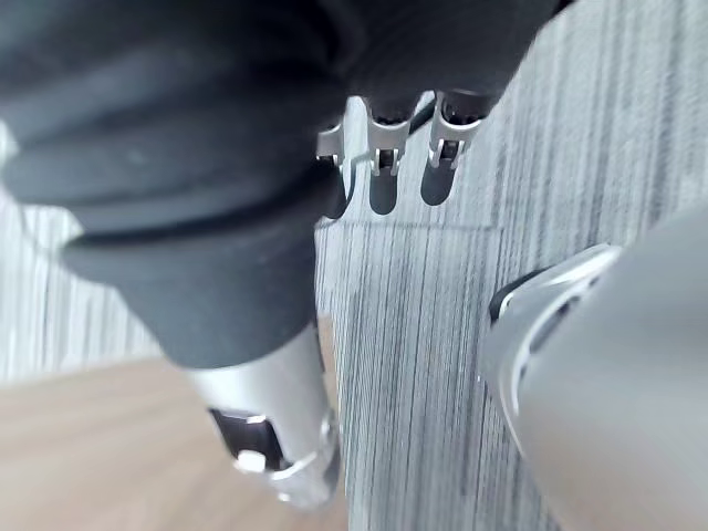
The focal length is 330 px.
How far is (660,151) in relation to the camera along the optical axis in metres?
0.45

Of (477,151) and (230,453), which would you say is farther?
(477,151)

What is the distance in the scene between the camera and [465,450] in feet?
1.83

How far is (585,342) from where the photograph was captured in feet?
0.48

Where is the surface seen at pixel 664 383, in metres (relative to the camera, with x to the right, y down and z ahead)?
(0.103, 0.034, 0.106)

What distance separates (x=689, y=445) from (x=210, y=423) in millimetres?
353

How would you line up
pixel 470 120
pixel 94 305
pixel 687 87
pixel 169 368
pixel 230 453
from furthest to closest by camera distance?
pixel 94 305 → pixel 687 87 → pixel 169 368 → pixel 470 120 → pixel 230 453

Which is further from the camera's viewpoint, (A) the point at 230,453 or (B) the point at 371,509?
(B) the point at 371,509

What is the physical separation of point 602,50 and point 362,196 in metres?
0.41

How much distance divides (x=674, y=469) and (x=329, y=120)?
139 millimetres

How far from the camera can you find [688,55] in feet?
1.43

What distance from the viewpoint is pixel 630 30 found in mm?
463

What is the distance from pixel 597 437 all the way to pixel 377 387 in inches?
20.26

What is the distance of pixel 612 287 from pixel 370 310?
1.582 feet

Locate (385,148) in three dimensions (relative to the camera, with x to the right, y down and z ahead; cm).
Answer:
(1.6, -4.9, 12.5)

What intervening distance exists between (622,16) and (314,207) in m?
0.69

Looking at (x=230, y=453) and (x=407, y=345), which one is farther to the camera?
(x=407, y=345)

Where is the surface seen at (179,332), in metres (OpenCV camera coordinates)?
(-0.021, 0.007, 0.042)

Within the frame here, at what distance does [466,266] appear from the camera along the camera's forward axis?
556 millimetres

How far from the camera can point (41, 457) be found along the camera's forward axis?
8.38 inches

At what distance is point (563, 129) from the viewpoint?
498 millimetres

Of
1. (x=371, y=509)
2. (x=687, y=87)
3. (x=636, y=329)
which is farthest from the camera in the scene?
(x=371, y=509)

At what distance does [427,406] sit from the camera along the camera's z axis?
58.3 cm
